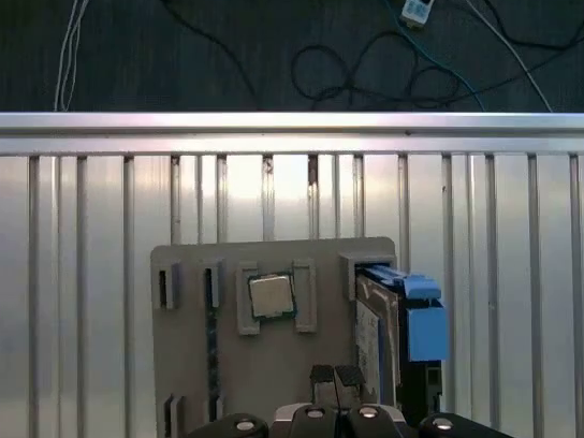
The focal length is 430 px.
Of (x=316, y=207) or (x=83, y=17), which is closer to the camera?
(x=316, y=207)

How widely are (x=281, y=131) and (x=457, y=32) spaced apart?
1108 mm

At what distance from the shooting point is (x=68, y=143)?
0.372 meters

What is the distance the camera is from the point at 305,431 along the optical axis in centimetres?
10.4

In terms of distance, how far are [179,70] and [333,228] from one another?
101.6cm

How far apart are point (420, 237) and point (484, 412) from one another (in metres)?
0.166

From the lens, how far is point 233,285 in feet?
1.176

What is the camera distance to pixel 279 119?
14.76 inches

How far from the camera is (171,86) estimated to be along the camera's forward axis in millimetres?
1219

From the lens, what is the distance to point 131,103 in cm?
121.5

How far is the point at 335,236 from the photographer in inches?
14.69

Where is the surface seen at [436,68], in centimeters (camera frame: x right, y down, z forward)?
(42.6, -44.5, 123.7)

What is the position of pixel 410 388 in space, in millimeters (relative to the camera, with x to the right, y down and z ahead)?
(61, 86, 214)

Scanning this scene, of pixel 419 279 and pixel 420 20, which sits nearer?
pixel 419 279

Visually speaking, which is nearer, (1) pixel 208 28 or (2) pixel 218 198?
(2) pixel 218 198

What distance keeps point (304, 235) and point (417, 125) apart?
5.56 inches

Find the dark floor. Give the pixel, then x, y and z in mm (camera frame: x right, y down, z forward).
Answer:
(234, 43), at (-164, -505, 1229)

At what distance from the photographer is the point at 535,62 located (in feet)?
4.091
